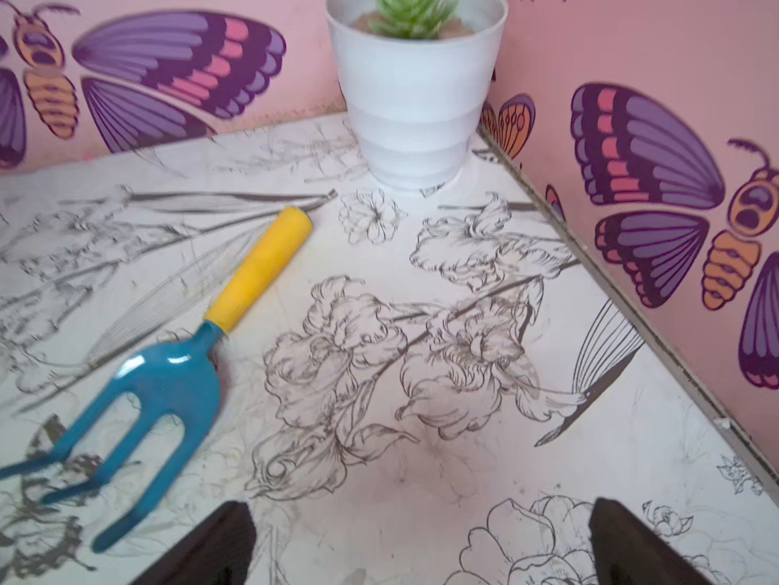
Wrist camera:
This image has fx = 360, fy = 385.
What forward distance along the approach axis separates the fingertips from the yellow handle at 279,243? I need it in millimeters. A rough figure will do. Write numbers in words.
One hundred ninety millimetres.
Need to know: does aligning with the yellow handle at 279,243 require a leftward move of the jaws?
Yes.
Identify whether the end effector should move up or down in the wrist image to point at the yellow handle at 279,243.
Up.
